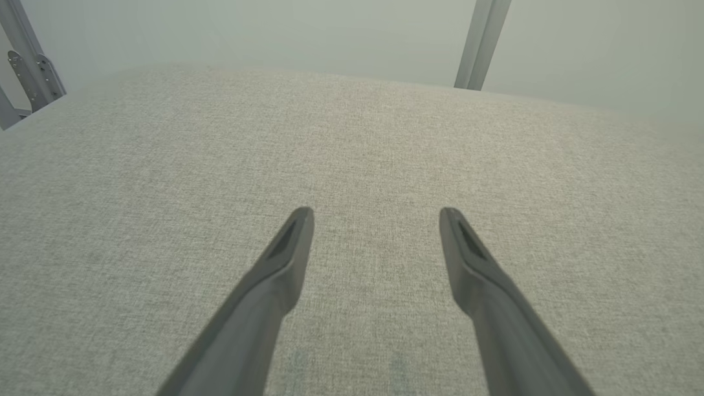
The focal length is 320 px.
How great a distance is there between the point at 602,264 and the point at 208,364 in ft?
0.746

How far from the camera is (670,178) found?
0.879 feet

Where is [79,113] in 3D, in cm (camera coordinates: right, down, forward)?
(-25.6, -8.0, 30.0)

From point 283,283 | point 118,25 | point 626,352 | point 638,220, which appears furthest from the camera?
point 118,25

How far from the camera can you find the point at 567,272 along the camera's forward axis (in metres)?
0.184

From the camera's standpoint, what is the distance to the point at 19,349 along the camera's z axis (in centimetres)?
14.2

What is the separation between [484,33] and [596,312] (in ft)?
2.119

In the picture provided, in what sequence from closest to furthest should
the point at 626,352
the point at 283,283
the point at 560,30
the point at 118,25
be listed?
the point at 283,283 < the point at 626,352 < the point at 560,30 < the point at 118,25

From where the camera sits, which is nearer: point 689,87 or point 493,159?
point 493,159

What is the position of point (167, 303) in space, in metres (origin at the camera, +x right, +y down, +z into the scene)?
(-0.093, 0.054, 0.162)

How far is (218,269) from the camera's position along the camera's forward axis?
0.176 metres

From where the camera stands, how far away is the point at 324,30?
25.98 inches

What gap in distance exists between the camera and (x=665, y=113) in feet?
2.335

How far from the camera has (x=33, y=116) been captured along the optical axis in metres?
0.300

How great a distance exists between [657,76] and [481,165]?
2.480 ft

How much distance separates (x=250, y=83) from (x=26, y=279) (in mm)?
266

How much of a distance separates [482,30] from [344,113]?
505 mm

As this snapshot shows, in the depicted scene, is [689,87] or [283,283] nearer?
[283,283]

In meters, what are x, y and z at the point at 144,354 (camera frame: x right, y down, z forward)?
(-0.095, 0.072, 0.145)

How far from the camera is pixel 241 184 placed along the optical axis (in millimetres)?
224

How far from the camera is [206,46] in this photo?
2.297ft

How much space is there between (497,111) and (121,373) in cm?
38.2
